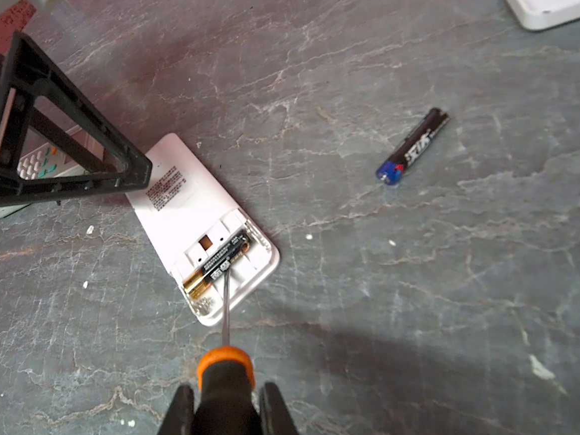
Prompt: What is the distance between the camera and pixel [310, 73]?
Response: About 0.241 m.

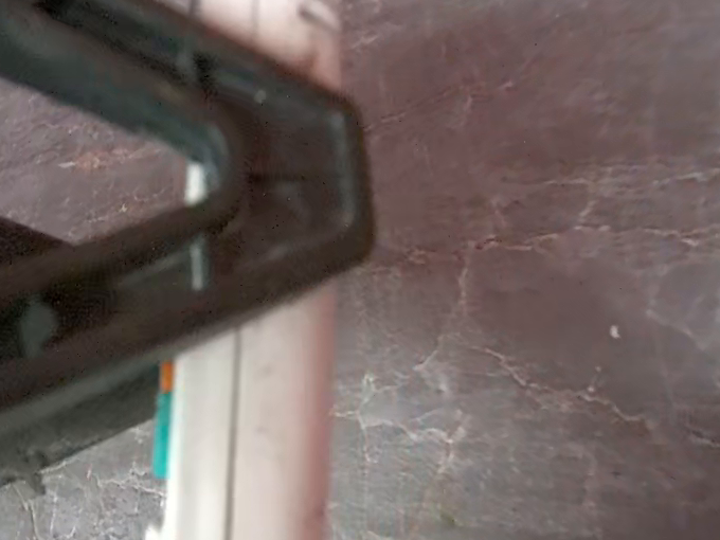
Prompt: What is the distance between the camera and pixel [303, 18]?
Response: About 0.076 m.

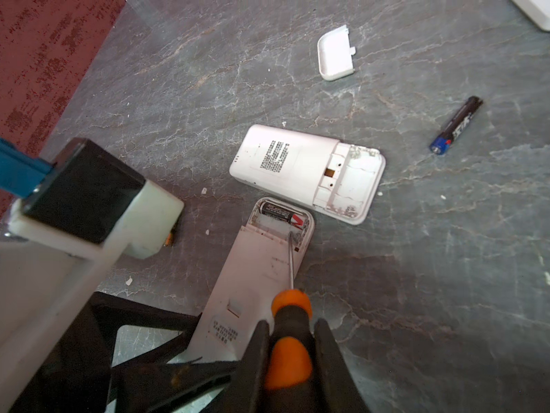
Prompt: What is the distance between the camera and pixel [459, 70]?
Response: About 0.166 m.

